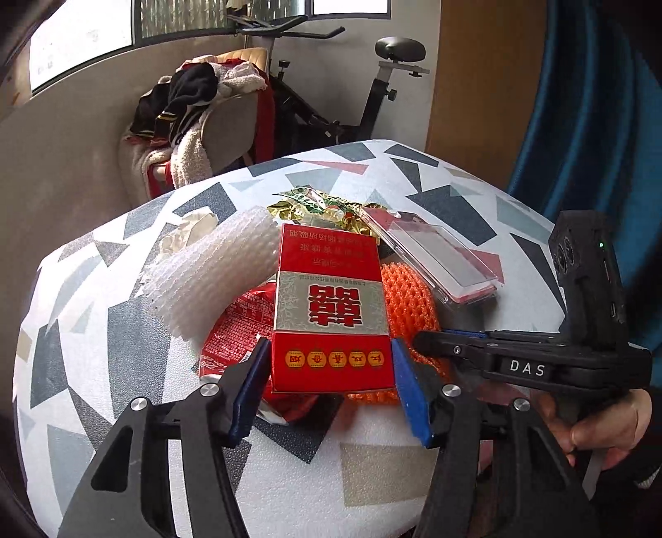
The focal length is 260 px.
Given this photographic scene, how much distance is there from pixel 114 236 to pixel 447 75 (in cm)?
84.3

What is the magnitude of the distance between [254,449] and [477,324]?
226 millimetres

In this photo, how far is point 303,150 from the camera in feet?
3.90

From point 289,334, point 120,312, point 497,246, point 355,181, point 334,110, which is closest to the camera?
point 289,334

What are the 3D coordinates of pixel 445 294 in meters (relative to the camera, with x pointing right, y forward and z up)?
(0.094, 0.190, -0.015)

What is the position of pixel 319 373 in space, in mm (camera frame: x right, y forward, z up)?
(-4, 100, -40)

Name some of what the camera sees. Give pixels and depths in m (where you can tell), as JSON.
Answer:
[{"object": "red cigarette box", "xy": [331, 315], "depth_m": 0.115}, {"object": "white foam net", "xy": [215, 273]}, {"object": "exercise bike", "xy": [374, 102], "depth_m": 0.858}, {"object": "blue curtain", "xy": [592, 104]}, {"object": "crushed red can", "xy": [240, 327], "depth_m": 0.185}, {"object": "patterned table", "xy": [455, 195], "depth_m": 0.390}]

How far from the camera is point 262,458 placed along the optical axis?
144 mm

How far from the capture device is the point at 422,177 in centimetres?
43.2

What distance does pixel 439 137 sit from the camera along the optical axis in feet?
1.98

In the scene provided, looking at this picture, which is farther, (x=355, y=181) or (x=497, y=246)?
(x=355, y=181)

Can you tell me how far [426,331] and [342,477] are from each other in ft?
0.41

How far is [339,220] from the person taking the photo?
0.23m

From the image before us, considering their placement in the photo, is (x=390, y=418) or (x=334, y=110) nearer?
(x=390, y=418)

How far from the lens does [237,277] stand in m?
0.19

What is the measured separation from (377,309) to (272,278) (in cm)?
11.9

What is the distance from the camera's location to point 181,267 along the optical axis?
0.17m

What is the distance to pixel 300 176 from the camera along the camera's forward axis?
1.405 ft
